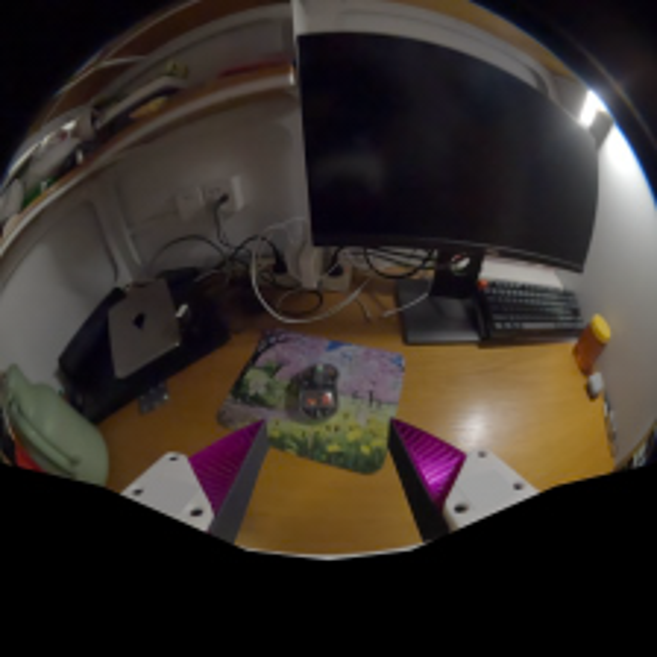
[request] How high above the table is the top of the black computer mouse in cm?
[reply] 3.4
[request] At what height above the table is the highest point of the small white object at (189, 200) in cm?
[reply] 24.7
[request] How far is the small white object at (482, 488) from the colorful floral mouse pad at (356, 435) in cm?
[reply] 28.7
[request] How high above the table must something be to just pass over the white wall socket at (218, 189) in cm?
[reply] 24.7
